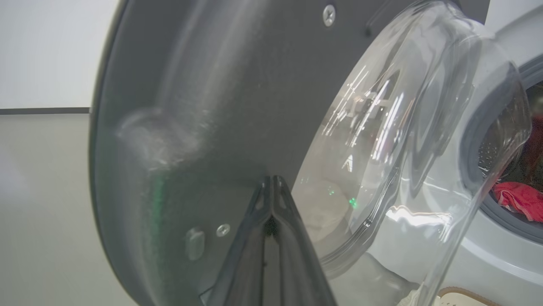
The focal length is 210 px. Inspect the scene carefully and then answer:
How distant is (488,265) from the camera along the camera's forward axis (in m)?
0.418

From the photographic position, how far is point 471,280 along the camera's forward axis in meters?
0.455

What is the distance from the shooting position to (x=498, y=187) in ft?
1.277

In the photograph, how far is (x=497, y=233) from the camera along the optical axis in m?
0.398

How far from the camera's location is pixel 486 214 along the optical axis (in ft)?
1.318
